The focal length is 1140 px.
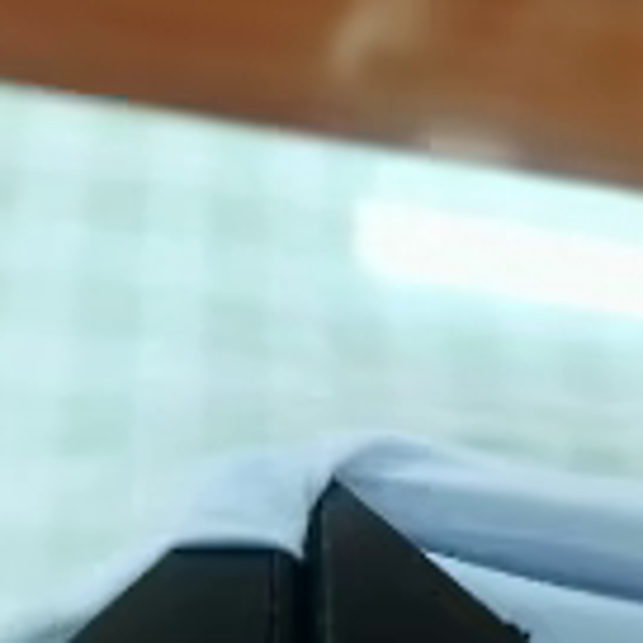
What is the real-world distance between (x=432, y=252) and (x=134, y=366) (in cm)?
21.6

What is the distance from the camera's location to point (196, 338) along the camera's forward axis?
0.65 meters

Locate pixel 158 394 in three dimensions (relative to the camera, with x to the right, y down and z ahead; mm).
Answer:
(-90, 41, 628)

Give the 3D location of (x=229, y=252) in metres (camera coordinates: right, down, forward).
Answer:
(-0.056, -0.042, 0.690)

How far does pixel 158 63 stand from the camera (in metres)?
0.74

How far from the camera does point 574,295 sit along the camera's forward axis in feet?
2.48

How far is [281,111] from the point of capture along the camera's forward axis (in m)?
0.76

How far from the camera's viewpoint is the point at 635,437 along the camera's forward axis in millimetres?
713

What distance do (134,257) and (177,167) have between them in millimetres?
74

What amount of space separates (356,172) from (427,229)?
0.06 metres

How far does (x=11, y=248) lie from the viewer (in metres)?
0.65

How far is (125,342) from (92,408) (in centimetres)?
4.6

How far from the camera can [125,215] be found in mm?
680

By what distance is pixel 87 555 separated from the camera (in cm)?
56.8

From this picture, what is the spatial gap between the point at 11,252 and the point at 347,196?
0.22 meters

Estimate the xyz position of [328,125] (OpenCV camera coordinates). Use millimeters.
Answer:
(5, -131, 762)

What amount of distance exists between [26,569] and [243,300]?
207 millimetres

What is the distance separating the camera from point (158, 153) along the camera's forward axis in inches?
27.92

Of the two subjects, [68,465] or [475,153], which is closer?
[68,465]
